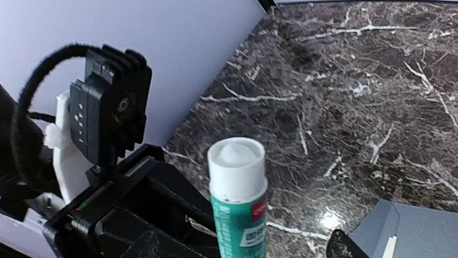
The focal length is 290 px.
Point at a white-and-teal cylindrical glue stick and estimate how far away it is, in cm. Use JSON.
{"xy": [236, 160], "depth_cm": 10.7}
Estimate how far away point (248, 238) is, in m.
0.115
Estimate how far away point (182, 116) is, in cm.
77.3
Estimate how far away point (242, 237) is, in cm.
11.4
